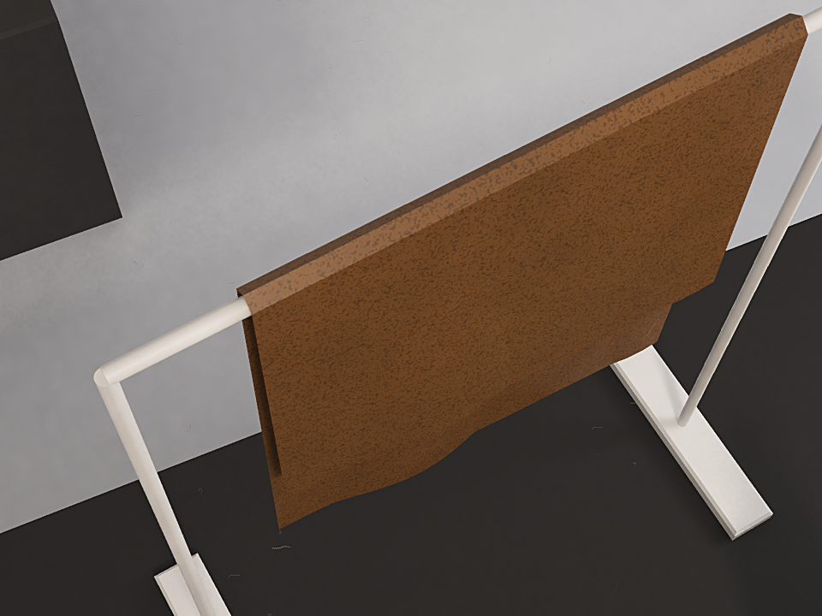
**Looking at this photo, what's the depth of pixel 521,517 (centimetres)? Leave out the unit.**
93.4

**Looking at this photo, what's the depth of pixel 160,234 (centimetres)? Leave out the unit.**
171.1

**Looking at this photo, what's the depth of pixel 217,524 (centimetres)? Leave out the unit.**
92.8

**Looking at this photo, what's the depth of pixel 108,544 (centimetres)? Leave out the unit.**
92.1

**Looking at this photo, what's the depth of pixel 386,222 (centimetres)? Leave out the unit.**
48.6

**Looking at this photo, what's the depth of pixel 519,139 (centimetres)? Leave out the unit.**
177.8

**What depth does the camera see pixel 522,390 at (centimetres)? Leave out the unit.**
74.6

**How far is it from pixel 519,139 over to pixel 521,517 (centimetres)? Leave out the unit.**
91.3

